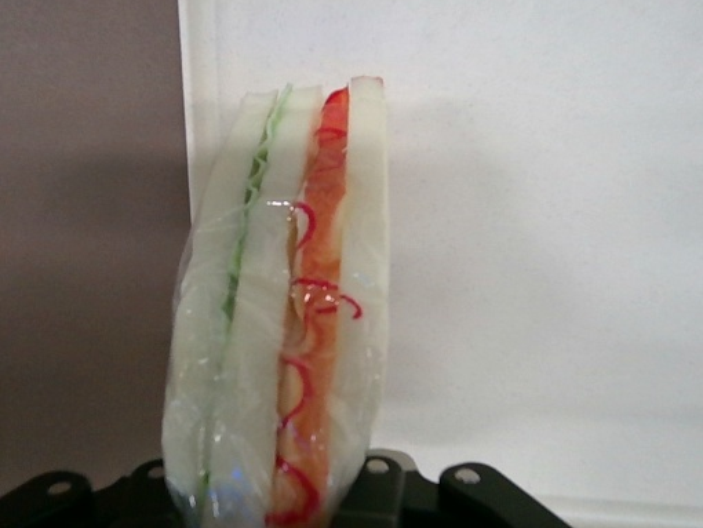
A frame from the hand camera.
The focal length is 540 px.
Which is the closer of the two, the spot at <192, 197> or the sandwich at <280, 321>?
the sandwich at <280, 321>

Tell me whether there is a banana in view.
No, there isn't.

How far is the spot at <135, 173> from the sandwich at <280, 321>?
0.137 m

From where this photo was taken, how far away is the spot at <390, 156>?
0.219 m

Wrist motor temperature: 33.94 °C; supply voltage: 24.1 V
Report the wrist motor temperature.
The wrist motor temperature is 33.94 °C.

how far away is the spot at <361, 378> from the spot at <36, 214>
0.192 m

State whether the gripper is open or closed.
Open, with its fingers apart around the wrapped sandwich.

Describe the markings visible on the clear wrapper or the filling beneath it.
There are thin, curved red squiggles over the orange-red filling.

